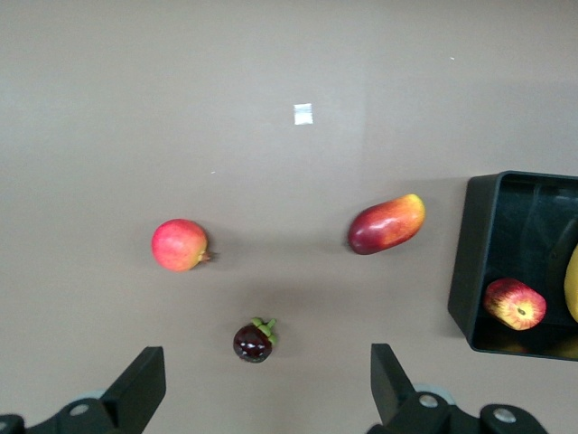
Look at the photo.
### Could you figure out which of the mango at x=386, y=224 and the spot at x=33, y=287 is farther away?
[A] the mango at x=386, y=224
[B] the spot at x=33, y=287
[B]

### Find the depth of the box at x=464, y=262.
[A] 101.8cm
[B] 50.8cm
[B]

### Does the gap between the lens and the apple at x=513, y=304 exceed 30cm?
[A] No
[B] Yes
[B]

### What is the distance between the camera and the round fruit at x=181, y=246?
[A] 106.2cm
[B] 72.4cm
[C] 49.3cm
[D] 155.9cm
[C]

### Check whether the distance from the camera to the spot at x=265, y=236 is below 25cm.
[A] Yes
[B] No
[B]

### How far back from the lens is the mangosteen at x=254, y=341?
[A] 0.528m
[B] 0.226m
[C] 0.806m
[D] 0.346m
[A]

